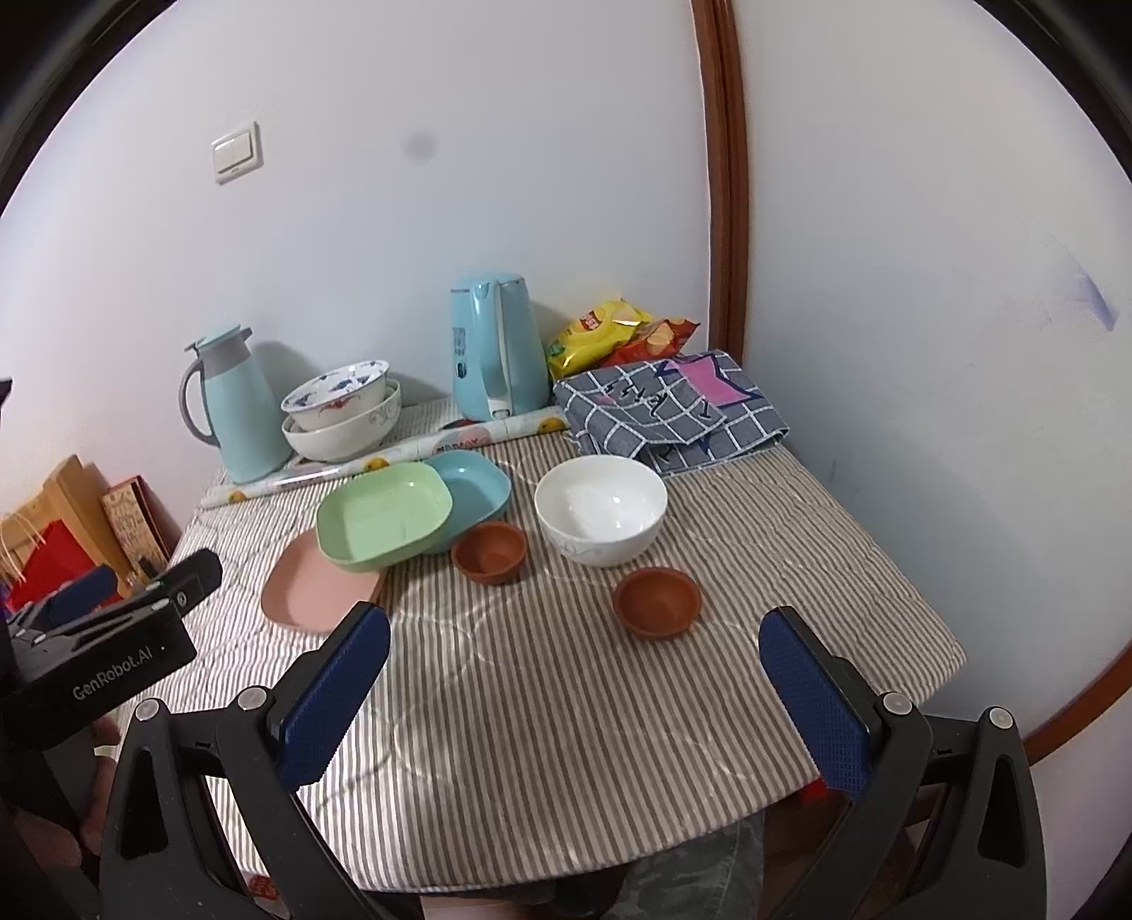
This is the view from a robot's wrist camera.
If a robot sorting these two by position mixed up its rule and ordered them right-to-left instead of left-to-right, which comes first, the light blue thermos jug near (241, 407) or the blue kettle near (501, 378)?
the blue kettle
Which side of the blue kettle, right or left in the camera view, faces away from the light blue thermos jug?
right
